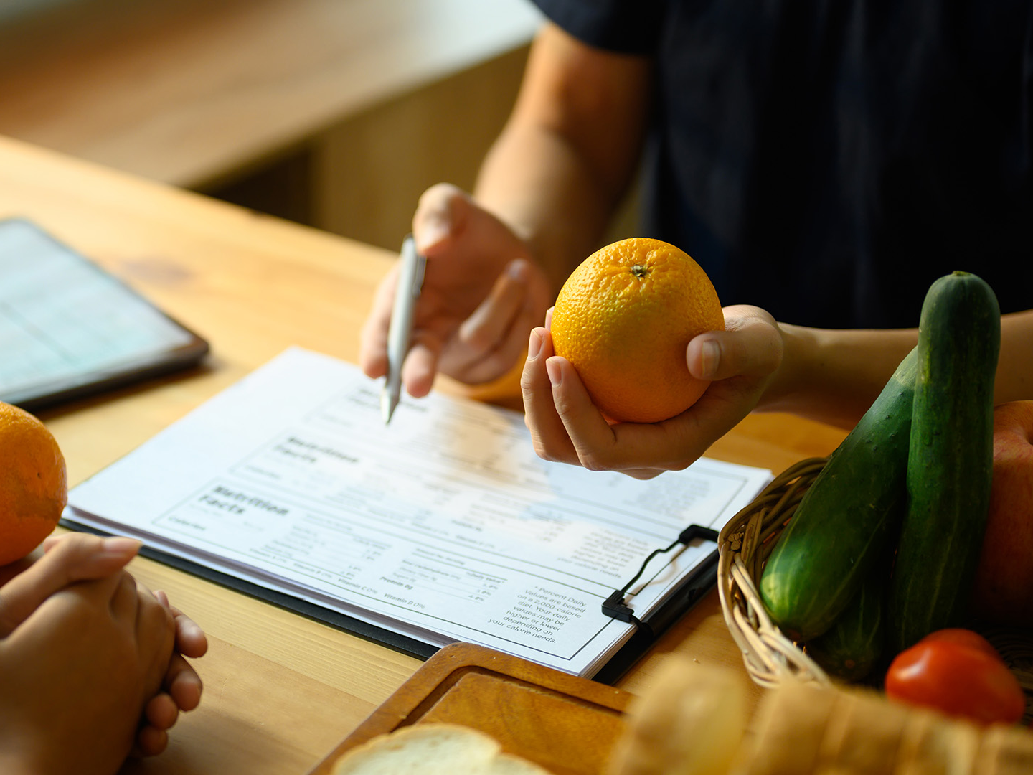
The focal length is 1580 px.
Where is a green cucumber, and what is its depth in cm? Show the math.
Location: (945, 458)
Opposite edges: (926, 635), (968, 275)
Apparent span = √((968 − 926)² + (635 − 275)²) = 362 px
Real span ≈ 14.6 cm
Distance = focal length × real span / apparent span = 1580 × 14.6 / 362 = 63.7 cm
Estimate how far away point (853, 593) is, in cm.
64.9
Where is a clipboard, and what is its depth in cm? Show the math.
Location: (420, 647)
Opposite edges: (59, 522), (685, 613)
Apparent span = √((685 − 59)² + (613 − 522)²) = 633 px
Real span ≈ 28.6 cm
Distance = focal length × real span / apparent span = 1580 × 28.6 / 633 = 71.4 cm
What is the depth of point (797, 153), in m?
1.131
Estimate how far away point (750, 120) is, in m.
1.124
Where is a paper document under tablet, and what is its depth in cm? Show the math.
Location: (407, 512)
Opposite edges: (75, 489), (701, 556)
Apparent span = √((701 − 75)² + (556 − 489)²) = 630 px
Real span ≈ 31.6 cm
Distance = focal length × real span / apparent span = 1580 × 31.6 / 630 = 79.3 cm
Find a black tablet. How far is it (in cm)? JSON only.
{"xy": [34, 321], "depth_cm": 97.8}
